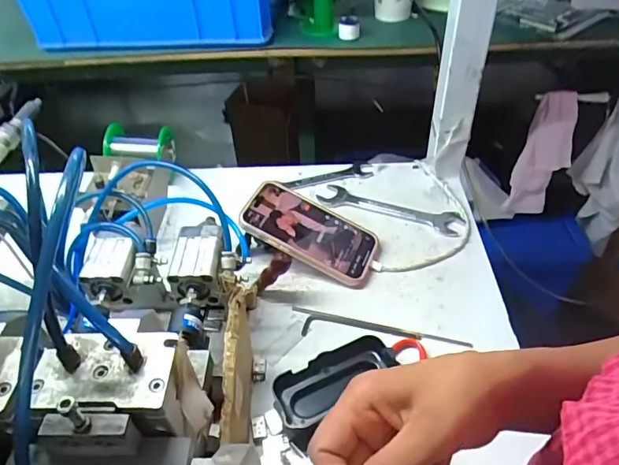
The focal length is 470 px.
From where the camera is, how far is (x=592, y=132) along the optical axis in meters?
0.884

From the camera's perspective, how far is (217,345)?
0.463 metres

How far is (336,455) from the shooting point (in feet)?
0.792

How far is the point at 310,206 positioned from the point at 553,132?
577 millimetres

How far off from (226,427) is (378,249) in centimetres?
28.5

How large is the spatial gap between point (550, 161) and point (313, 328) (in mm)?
657

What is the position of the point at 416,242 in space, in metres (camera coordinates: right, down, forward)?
(0.125, 0.011, 0.547)

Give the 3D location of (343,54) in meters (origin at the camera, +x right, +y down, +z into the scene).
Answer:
(0.047, -0.244, 0.647)

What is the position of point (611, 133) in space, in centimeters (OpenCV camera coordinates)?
(56.0, -18.3, 87.4)

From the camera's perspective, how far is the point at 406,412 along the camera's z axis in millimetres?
244

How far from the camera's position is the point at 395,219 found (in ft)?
1.889

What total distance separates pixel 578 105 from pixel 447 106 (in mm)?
436

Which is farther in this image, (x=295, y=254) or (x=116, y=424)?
(x=295, y=254)

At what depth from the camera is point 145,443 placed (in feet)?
0.770

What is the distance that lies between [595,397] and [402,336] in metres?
0.214

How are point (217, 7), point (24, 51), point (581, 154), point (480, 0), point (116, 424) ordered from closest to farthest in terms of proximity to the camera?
point (116, 424) → point (480, 0) → point (217, 7) → point (24, 51) → point (581, 154)

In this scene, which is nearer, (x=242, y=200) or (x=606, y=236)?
(x=242, y=200)

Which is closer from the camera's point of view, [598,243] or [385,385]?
[385,385]

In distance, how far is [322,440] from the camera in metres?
0.242

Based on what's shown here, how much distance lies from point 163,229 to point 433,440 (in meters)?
0.450

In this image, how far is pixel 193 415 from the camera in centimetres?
25.9

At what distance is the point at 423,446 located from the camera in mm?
223

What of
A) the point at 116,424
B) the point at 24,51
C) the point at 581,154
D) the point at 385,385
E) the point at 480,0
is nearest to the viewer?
the point at 116,424
